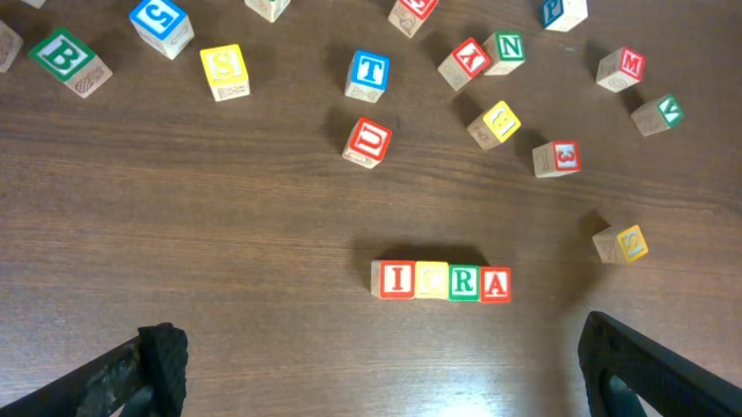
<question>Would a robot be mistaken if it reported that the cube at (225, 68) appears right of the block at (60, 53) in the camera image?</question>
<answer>no</answer>
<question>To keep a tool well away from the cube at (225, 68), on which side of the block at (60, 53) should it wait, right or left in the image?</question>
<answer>left</answer>
